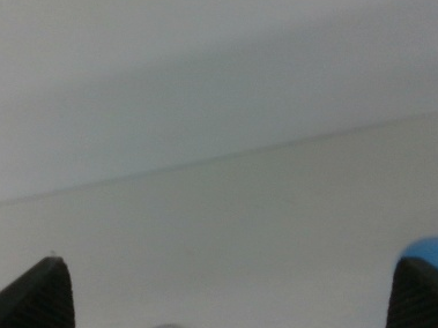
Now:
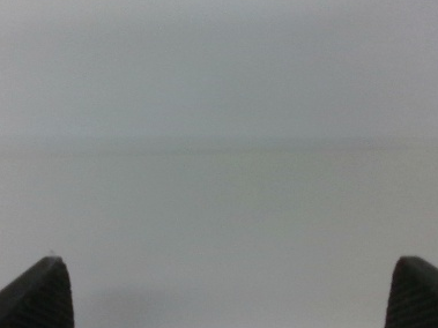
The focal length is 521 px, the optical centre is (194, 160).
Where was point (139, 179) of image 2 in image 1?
[197, 188]
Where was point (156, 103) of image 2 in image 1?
[199, 117]
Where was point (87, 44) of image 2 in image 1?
[134, 77]
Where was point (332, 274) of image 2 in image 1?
[379, 228]
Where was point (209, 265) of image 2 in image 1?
[269, 242]
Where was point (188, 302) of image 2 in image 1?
[256, 274]
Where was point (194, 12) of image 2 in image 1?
[213, 29]
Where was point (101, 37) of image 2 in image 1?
[144, 68]
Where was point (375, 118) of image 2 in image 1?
[391, 91]
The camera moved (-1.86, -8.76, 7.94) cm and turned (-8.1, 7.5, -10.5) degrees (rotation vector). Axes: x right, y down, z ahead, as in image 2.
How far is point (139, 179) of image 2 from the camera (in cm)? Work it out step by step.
Match in image 1: (197, 188)
Lens distortion: small
Without the rotation = (197, 188) rotated by (8.1, -7.5, 10.5) degrees = (130, 108)
Disparity in y = 108 − 179 = -71 px
Pixels from centre = 108 − 160 = -52 px
Depth = (focal length × move down − pixels from centre × move ahead) ÷ disparity = (521 × (-8.76) − (-52) × 7.94) ÷ (-71) = (-4563.96 − (-412.88)) ÷ (-71) = -4151.08 ÷ (-71) = 58.5 cm
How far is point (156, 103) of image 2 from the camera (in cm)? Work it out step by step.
Match in image 1: (199, 117)
Lens distortion: small
Without the rotation = (199, 117) rotated by (8.1, -7.5, 10.5) degrees = (145, 37)
Disparity in y = 37 − 103 = -66 px
Pixels from centre = 37 − 160 = -123 px
Depth = (focal length × move down − pixels from centre × move ahead) ÷ disparity = (521 × (-8.76) − (-123) × 7.94) ÷ (-66) = (-4563.96 − (-976.62)) ÷ (-66) = -3587.34 ÷ (-66) = 54.4 cm
